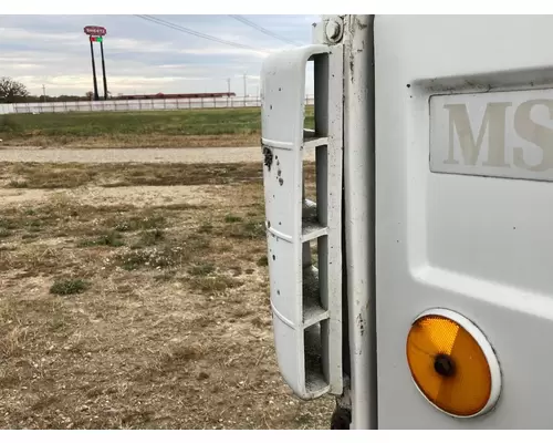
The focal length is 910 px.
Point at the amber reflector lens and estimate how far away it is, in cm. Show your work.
Position in the image: (448, 366)
Edges: (419, 318), (477, 412)
Span in the image = √((477 - 419)² + (412 - 318)²) = 110 px
True span ≈ 7.8 cm
Distance from the camera = focal length · true span / span in the image = 910 · 7.8 / 110 = 64.5 cm
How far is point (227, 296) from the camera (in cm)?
76.5
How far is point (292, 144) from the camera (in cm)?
64.9
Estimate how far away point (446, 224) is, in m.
0.642
